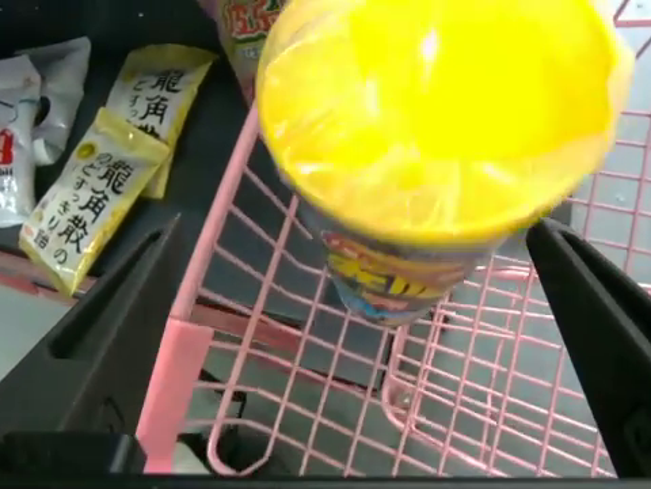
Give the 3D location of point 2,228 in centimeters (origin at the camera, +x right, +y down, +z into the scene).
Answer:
(-40.9, -2.0, 56.0)

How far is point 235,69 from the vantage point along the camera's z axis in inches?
15.86

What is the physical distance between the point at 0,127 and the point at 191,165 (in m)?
0.269

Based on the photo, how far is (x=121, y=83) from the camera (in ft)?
1.822

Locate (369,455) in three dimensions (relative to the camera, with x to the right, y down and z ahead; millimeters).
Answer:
(81, 390, 825)

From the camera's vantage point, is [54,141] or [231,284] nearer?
[231,284]

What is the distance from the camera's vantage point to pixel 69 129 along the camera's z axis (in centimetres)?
58.1

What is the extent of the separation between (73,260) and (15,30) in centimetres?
38.3

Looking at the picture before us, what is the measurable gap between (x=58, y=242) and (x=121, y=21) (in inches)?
11.04

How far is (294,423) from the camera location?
908 mm

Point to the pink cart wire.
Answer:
(282, 340)

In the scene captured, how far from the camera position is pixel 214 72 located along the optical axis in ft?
1.738

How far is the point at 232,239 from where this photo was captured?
18.07 inches

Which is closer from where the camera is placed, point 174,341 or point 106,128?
point 174,341

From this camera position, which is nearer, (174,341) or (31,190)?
(174,341)

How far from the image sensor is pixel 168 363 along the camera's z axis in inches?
7.36

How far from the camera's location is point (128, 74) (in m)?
0.558

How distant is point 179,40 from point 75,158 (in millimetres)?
190
